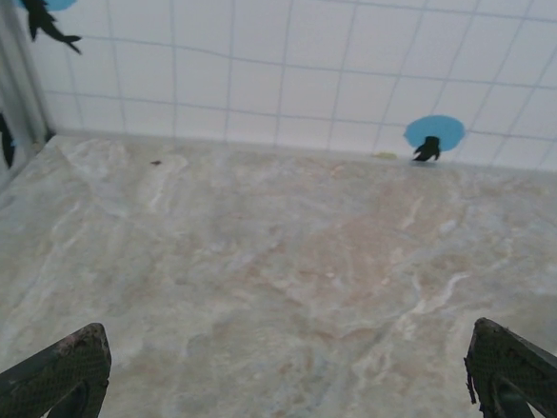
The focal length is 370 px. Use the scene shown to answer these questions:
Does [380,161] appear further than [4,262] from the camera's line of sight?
Yes

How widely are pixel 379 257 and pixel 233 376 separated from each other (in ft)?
0.63

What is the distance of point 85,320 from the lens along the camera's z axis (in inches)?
11.88

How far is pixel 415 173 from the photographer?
0.51m

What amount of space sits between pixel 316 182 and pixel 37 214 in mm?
314

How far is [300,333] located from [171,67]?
376 mm

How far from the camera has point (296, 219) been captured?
42.0cm

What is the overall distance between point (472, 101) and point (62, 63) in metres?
0.56

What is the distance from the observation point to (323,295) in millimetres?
343

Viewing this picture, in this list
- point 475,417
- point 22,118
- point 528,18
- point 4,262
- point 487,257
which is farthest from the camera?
point 22,118

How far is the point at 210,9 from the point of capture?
1.464 feet

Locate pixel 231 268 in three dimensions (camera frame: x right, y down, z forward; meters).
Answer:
(-0.045, 0.057, 0.357)

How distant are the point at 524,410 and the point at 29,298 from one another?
0.35 metres

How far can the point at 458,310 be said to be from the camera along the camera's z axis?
343 millimetres

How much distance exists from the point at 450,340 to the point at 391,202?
187 mm

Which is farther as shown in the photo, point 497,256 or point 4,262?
point 497,256

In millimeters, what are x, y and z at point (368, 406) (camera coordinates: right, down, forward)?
(66, 145, 270)

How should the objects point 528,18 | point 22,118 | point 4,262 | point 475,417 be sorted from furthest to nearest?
point 22,118
point 528,18
point 4,262
point 475,417

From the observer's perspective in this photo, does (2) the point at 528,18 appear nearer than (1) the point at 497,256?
No

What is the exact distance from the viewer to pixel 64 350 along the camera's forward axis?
78 millimetres

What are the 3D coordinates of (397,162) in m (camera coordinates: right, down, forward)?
(0.170, -0.067, 0.532)

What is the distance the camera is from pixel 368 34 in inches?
18.25

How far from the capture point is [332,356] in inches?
11.73
